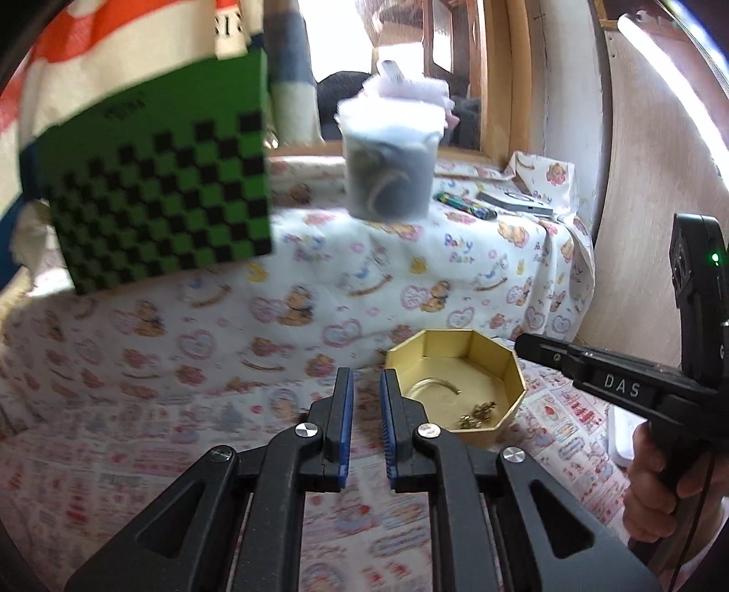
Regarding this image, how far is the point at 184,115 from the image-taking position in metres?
0.105

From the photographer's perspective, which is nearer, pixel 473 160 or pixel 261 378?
pixel 261 378

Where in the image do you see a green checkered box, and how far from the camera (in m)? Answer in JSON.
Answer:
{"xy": [160, 218], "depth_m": 0.133}

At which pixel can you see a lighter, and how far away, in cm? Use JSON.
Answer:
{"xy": [465, 207], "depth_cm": 27.3}

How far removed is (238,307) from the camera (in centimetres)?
20.7

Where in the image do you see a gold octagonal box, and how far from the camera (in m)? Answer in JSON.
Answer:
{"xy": [510, 364], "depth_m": 0.229}

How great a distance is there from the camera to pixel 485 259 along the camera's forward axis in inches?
9.71

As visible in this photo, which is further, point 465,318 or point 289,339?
point 465,318

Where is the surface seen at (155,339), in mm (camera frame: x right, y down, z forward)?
(-180, 31, 194)

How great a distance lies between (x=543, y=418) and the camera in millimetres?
215

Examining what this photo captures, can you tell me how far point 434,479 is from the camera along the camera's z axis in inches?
2.58

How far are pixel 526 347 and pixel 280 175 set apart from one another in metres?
0.276

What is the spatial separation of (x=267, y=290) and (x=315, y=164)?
15.5 centimetres

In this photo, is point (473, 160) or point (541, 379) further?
point (473, 160)

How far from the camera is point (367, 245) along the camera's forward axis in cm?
21.4

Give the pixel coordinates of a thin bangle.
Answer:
(433,385)

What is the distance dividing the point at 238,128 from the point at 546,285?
340mm

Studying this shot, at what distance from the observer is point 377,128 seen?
0.182m

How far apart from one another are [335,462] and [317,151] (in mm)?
313

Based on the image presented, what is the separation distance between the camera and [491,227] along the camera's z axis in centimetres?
24.1

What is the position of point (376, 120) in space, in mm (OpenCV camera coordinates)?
(11, -138, 178)
